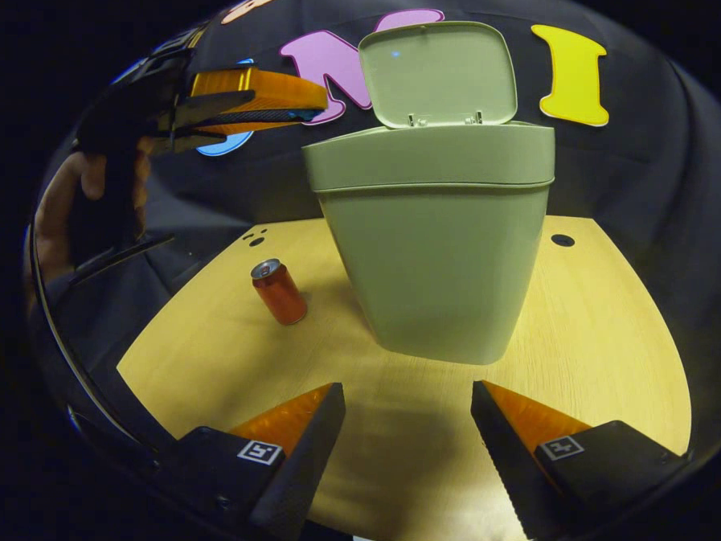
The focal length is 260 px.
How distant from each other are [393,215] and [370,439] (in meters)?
0.26

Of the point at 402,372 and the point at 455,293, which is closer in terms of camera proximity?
the point at 455,293

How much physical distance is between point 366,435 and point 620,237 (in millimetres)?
795

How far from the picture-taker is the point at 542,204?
14.4cm

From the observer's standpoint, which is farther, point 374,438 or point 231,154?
point 231,154

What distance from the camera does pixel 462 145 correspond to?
12.8 cm

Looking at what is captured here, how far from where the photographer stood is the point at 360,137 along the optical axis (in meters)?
0.15

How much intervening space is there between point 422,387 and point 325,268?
0.35 meters

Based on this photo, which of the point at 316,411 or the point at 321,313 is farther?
the point at 321,313

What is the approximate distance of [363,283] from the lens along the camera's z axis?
257 mm

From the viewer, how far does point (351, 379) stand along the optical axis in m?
0.31

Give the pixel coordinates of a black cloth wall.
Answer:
[661,192]

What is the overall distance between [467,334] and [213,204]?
958mm

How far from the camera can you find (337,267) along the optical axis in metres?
0.54

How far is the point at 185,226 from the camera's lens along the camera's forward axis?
2.813ft

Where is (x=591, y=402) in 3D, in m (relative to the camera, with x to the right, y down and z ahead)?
(0.254, 0.172, 0.166)

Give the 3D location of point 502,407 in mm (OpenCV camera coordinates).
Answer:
(67, 77, 96)

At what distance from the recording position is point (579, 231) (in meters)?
0.43
